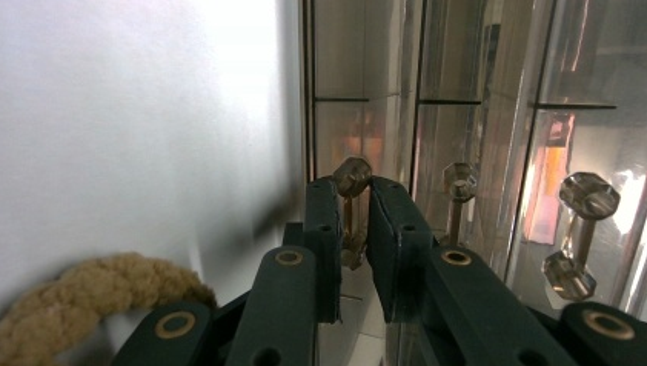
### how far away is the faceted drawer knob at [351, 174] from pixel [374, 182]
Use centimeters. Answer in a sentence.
The vector from pixel [374, 182] to the faceted drawer knob at [351, 174] has a length of 0.7 centimetres.

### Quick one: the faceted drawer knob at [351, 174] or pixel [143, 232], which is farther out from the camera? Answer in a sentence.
Comparing the faceted drawer knob at [351, 174] and pixel [143, 232], the more distant object is the faceted drawer knob at [351, 174].

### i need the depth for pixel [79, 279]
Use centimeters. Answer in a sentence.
Pixel [79, 279] lies at roughly 4.8 centimetres from the camera.

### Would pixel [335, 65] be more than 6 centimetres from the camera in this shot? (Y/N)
Y

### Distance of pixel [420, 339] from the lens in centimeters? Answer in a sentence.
Looking through the camera, pixel [420, 339] is about 6.6 centimetres away.

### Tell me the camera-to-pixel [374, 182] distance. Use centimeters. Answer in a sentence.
Seen from the camera, pixel [374, 182] lies at a depth of 9.3 centimetres.

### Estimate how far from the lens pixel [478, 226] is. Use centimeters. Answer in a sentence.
The distance between the lens and pixel [478, 226] is 9.3 centimetres.

